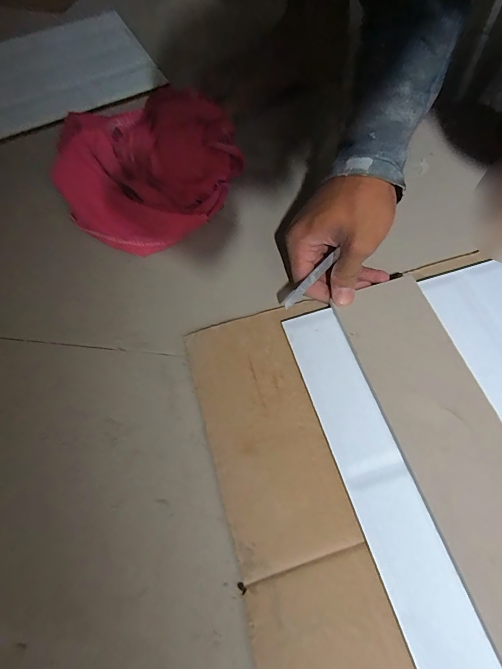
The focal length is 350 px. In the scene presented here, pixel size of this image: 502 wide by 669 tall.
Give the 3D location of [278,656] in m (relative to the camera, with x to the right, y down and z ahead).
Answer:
(0.018, 0.214, 0.235)

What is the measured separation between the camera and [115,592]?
0.253m

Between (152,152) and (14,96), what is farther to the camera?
(14,96)

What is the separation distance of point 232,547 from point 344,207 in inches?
10.91

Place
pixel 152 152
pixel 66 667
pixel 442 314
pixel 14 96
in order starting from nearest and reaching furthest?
pixel 66 667, pixel 442 314, pixel 152 152, pixel 14 96

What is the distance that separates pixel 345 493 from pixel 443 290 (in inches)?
8.38

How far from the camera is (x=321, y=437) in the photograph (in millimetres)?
294

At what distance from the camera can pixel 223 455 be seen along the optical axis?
0.944ft

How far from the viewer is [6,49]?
519 millimetres

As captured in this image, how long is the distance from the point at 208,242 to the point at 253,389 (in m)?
0.189

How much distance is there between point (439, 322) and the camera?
326 millimetres

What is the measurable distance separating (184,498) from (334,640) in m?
0.140

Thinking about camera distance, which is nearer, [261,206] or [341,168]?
[341,168]

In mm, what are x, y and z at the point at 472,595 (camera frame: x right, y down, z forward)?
(150, 178, 240)

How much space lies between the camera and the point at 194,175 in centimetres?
37.9

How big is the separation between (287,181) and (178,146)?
141mm

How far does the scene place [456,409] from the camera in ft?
0.951

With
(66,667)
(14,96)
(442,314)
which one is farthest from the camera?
(14,96)

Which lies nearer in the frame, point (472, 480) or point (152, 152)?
point (472, 480)

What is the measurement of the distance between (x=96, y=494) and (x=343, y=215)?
11.75 inches

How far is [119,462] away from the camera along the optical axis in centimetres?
29.4

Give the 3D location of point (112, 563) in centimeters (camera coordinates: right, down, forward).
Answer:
(-10.2, 16.9, 26.1)

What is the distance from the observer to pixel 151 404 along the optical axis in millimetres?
317
